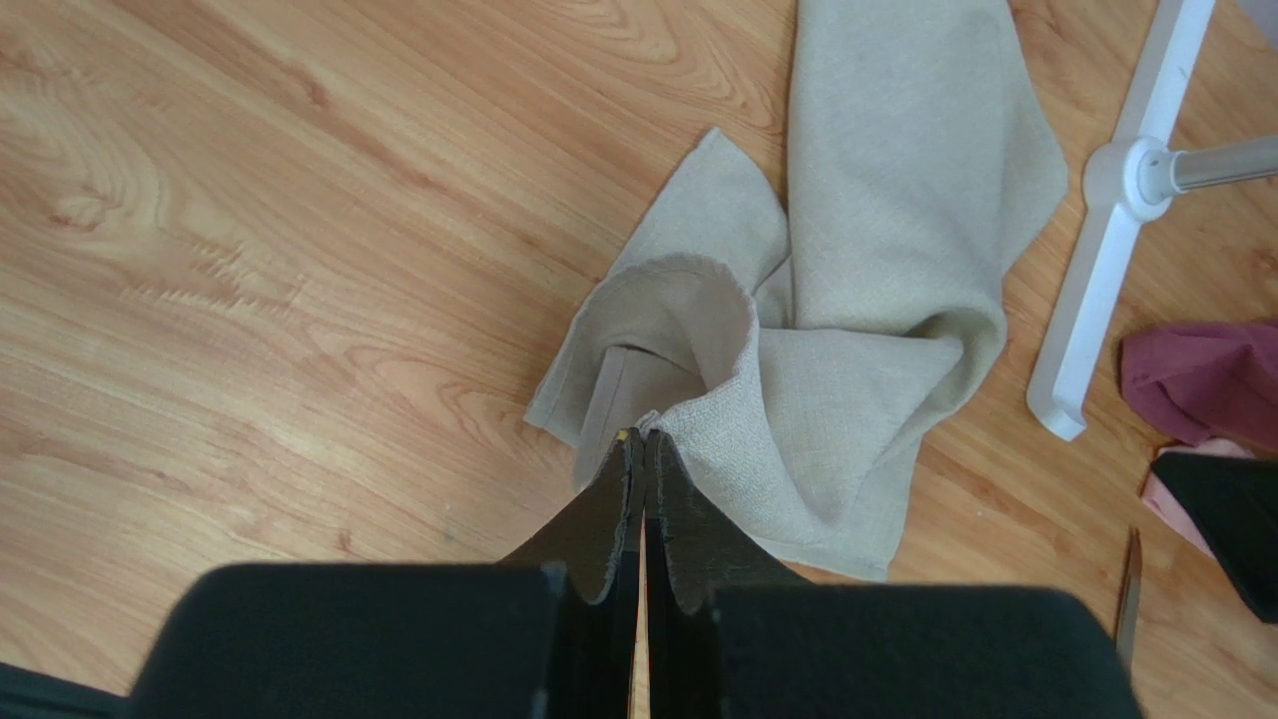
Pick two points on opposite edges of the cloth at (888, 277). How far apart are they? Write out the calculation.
Real size ≈ 19.6 cm
Opposite edges: (677, 169), (1005, 337)
Size in pixels = √((1005 − 677)² + (337 − 169)²) = 369 px
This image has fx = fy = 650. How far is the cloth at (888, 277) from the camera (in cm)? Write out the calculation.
Depth = focal length × real size / size in pixels = 650 × 19.6 / 369 = 34.5 cm
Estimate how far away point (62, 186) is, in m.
0.251
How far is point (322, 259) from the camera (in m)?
0.283
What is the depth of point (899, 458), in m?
0.363
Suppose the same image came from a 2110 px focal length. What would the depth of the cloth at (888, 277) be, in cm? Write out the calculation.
Depth = focal length × real size / size in pixels = 2110 × 19.6 / 369 = 112.1 cm
